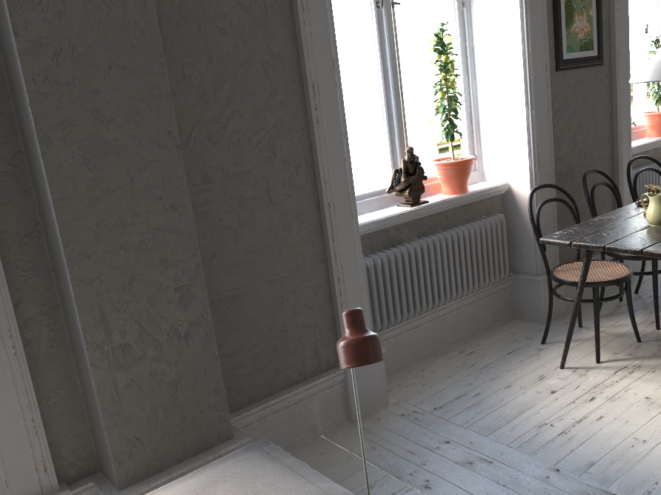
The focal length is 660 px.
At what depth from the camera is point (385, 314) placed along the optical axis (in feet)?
11.4

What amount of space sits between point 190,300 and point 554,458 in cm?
162

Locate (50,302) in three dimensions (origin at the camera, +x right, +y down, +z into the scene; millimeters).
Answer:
(-988, 196, 2369)

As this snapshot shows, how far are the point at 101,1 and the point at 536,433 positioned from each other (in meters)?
2.44

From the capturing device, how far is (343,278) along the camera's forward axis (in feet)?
10.2

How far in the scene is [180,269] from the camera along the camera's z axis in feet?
7.97

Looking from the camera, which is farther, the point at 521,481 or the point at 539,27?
the point at 539,27

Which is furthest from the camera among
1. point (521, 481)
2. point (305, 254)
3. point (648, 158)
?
point (648, 158)

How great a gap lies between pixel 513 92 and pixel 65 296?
9.07 ft

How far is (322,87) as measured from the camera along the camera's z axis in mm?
2918

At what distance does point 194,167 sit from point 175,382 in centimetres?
84

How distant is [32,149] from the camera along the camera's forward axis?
217cm

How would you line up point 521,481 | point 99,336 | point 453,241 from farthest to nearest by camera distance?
1. point 453,241
2. point 521,481
3. point 99,336

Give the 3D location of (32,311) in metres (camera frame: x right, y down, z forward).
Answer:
(-1.03, 0.22, 2.34)

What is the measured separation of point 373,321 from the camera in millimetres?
3491

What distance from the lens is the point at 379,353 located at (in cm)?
138

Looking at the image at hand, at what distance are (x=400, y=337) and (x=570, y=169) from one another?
5.26 ft

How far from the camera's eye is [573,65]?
4.03 meters

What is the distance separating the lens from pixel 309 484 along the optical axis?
6.43ft

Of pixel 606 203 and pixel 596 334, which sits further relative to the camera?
pixel 606 203

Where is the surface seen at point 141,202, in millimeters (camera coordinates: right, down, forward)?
(-655, -157, 2318)

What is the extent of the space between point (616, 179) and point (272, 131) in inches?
110

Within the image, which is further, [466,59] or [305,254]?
[466,59]
